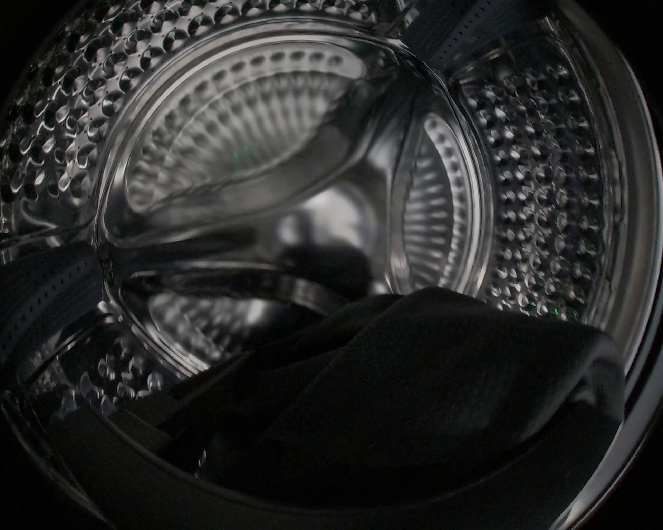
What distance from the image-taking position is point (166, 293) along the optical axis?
0.451 ft

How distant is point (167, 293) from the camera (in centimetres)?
13.7
